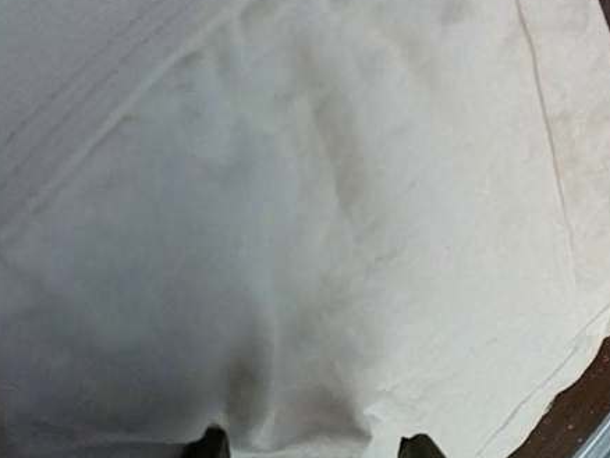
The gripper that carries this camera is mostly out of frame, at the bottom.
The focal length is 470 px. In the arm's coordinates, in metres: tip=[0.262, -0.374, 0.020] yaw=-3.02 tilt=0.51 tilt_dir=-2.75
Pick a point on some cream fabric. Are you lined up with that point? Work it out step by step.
Cream fabric: pixel (322, 223)
Going straight down, the gripper lands at: (294, 428)
Error right in the image ≈ 0.007 m
Error up in the image ≈ 0.050 m
Image right, in the arm's axes = (cos(yaw), sin(yaw)) = (cos(-3.02), sin(-3.02)) = (-0.993, -0.121)
Image up, in the arm's axes = (-sin(yaw), cos(yaw)) = (0.121, -0.993)
Move = error right · image right + error up · image up = 0.007 · (-0.993, -0.121) + 0.050 · (0.121, -0.993) = (-0.001, -0.050) m
New position = tip + move = (0.262, -0.374) + (-0.001, -0.050) = (0.261, -0.424) m
Length of the move = √((-0.001)² + (-0.050)²) = 0.050 m
Lined up (within 0.02 m)? 0.050 ≥ 0.02, so no
